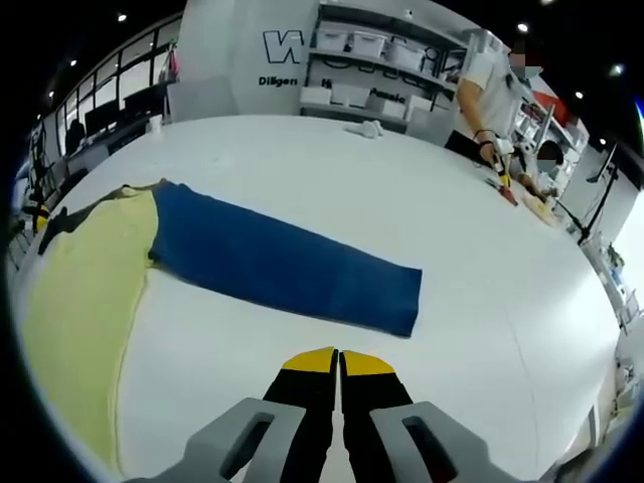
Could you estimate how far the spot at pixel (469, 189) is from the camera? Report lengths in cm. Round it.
It's roughly 49 cm from the lens.

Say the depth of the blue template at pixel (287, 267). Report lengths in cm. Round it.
Its depth is about 21 cm.

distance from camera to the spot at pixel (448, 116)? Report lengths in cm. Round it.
Its depth is about 153 cm.

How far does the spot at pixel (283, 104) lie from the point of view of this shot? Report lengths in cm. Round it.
It's roughly 198 cm from the lens.

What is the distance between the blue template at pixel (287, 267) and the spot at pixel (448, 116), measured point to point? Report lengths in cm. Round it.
That's roughly 220 cm.

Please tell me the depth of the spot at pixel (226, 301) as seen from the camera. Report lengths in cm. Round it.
Roughly 17 cm.

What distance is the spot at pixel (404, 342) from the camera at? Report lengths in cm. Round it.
About 17 cm.

